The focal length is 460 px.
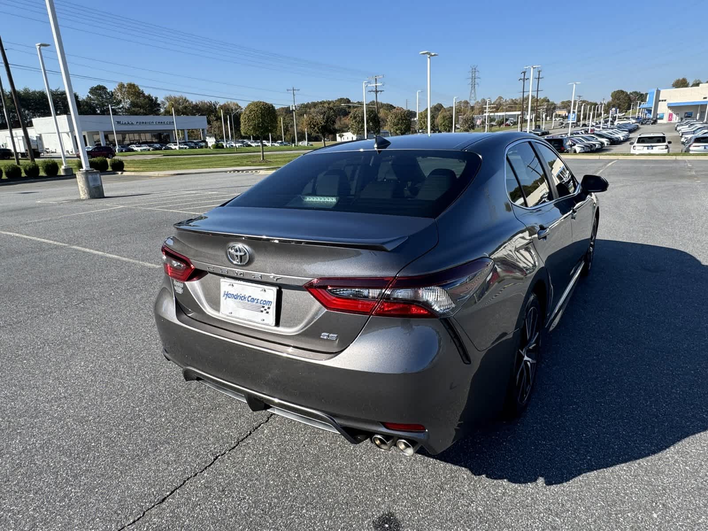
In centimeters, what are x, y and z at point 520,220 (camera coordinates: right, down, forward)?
(96, -26, 263)

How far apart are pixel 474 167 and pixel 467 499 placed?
1.70 metres

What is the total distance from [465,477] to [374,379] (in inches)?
35.2

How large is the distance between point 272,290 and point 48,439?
5.87 ft

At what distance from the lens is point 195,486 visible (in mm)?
2268

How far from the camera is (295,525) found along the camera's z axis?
6.66 ft

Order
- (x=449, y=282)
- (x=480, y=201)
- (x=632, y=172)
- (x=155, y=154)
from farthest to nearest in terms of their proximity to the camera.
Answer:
(x=155, y=154) > (x=632, y=172) > (x=480, y=201) > (x=449, y=282)

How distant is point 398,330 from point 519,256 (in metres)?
1.02

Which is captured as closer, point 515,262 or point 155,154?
point 515,262

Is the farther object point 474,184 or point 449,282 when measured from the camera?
point 474,184

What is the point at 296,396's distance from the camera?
6.69 feet

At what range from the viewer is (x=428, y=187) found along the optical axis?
98.3 inches

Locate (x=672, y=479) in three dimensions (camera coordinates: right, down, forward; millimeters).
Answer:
(1550, 1038, 2219)

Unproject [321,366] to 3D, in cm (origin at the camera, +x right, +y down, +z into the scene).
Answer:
(-14, 42, 192)

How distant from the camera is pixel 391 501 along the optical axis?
2146 millimetres

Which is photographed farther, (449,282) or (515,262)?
(515,262)

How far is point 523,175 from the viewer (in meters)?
3.06

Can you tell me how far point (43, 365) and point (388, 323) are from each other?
3.09m

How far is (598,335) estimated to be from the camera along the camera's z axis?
12.3ft

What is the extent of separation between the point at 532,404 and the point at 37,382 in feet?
11.2

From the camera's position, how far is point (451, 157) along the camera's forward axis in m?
2.69

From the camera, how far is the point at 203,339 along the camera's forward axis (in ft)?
7.53

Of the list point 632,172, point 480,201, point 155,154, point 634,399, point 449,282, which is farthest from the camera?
point 155,154
